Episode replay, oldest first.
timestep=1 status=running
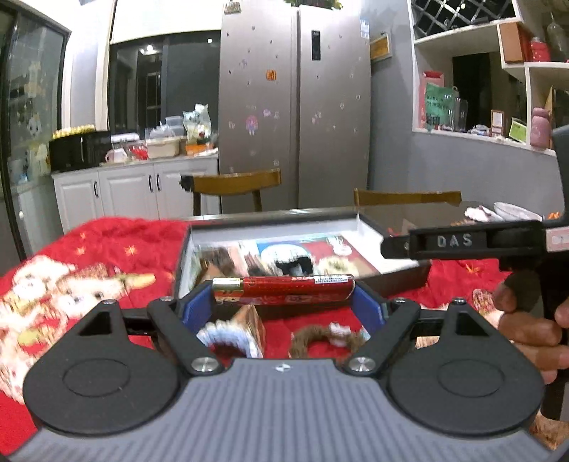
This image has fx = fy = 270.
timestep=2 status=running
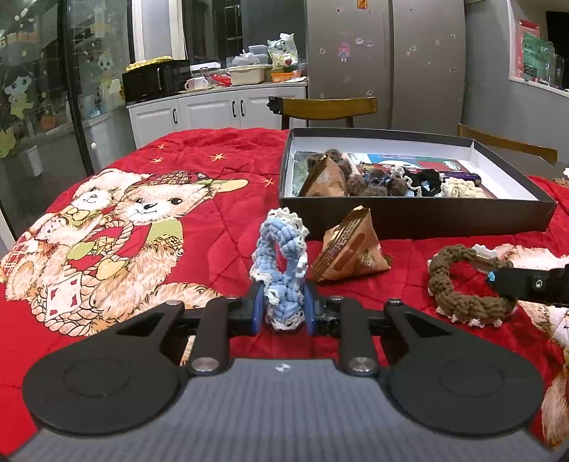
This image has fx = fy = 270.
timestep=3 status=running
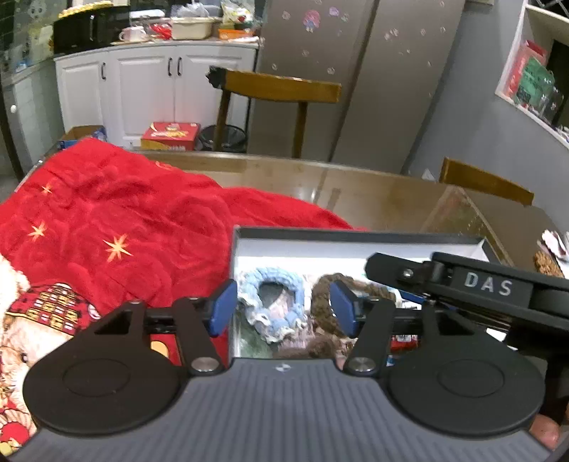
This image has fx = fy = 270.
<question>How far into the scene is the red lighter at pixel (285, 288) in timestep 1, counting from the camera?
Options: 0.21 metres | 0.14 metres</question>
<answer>0.14 metres</answer>
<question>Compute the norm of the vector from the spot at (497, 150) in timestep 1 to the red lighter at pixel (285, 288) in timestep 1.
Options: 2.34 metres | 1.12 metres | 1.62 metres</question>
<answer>1.12 metres</answer>
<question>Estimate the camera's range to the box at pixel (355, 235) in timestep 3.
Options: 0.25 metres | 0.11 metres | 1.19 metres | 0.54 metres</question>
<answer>0.25 metres</answer>
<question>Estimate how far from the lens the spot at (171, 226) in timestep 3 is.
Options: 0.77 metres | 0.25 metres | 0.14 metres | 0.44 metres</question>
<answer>0.25 metres</answer>
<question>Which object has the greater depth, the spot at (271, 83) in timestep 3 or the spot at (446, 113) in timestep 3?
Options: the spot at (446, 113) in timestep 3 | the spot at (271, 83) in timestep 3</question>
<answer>the spot at (446, 113) in timestep 3</answer>
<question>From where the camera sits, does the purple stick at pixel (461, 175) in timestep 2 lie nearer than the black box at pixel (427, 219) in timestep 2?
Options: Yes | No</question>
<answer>No</answer>
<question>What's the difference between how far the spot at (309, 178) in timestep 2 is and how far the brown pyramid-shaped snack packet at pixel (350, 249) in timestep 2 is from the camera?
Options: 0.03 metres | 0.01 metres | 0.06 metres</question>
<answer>0.06 metres</answer>
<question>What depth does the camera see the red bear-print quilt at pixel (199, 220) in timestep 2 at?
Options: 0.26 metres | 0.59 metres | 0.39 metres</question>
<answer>0.26 metres</answer>
